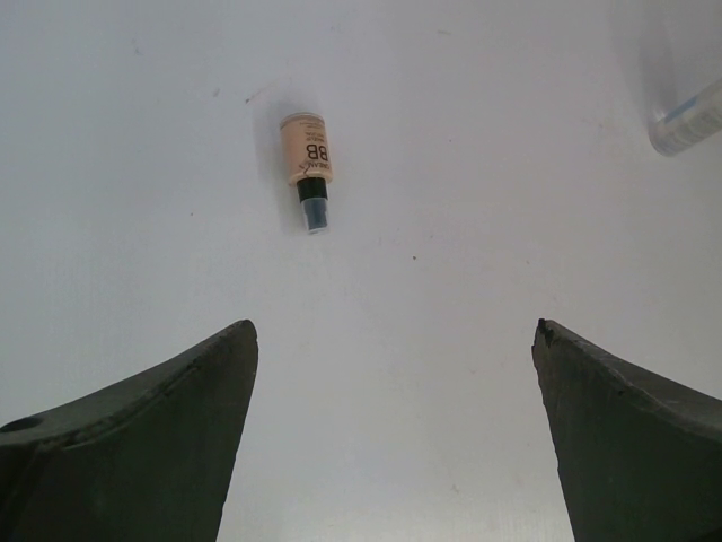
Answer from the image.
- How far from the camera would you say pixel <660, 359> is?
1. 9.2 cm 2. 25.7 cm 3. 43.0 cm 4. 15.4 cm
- 3
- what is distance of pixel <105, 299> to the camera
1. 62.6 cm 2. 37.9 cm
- 2
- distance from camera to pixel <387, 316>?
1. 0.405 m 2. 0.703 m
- 1
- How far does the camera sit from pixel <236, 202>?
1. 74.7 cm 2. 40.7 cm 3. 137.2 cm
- 2
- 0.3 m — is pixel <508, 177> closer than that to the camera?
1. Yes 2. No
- 2
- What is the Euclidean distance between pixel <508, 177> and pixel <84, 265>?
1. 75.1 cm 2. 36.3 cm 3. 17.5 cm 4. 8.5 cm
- 2
